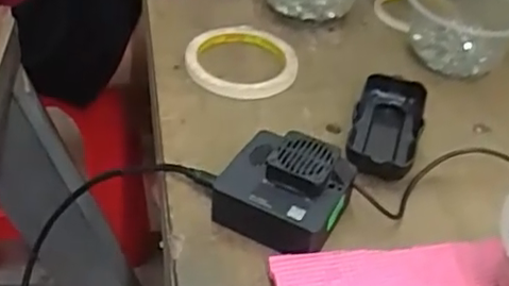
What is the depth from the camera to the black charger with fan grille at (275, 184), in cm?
44.5
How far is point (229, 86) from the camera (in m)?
0.58
